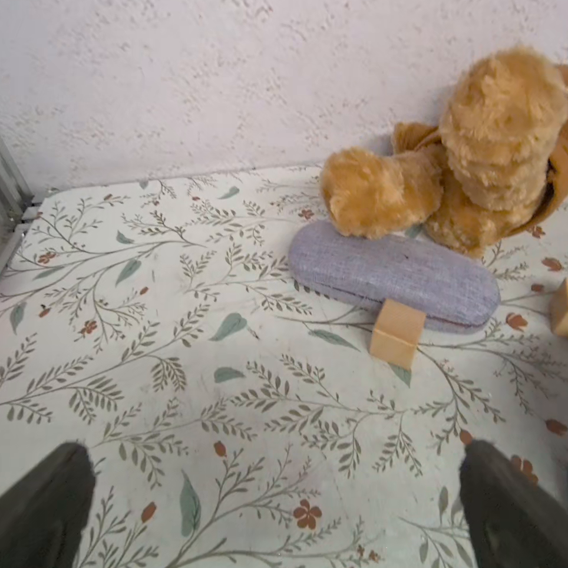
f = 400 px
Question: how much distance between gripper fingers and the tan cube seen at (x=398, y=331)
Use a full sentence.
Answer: Right now, the tan cube seen at (x=398, y=331) is 178 mm from the gripper tips.

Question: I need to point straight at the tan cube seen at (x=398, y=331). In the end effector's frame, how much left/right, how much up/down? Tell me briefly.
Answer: Go 74 mm to the right and 79 mm down.

